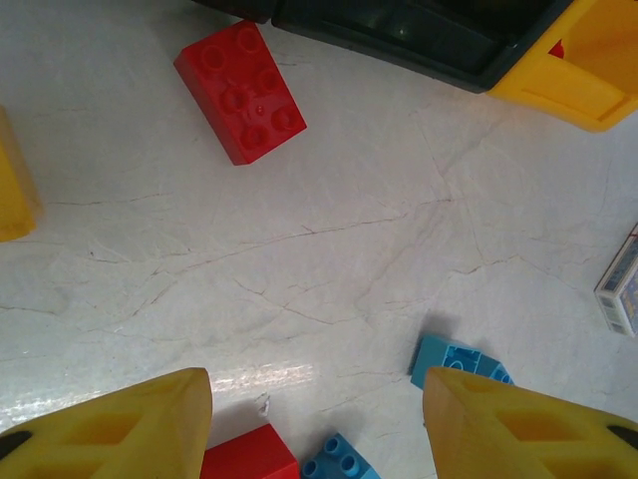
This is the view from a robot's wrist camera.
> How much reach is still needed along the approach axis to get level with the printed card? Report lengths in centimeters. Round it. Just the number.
21
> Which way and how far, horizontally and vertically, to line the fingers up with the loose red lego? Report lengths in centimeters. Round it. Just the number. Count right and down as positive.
-3, -6
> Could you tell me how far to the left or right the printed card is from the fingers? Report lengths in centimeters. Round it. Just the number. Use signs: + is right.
+26
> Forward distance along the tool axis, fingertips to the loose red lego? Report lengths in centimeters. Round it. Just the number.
9
